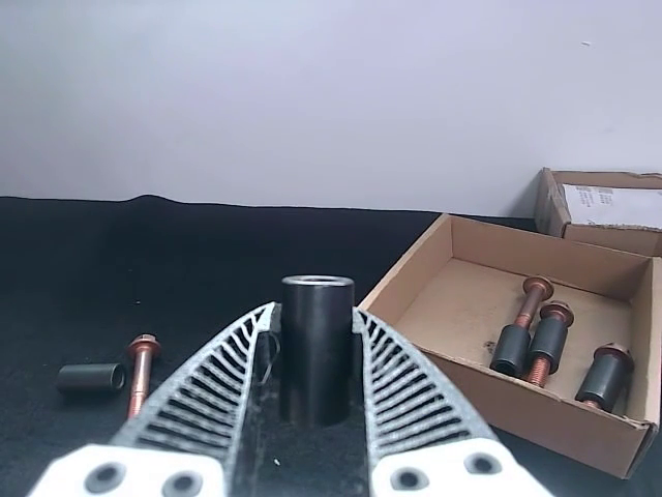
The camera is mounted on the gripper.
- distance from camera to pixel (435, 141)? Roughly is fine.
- approximately 17in
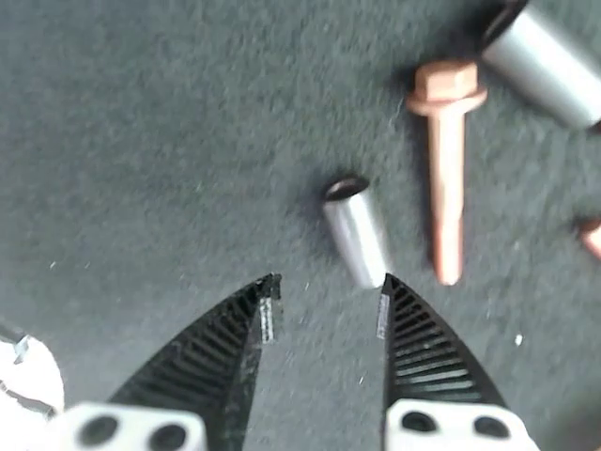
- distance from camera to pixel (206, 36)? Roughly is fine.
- approximately 5in
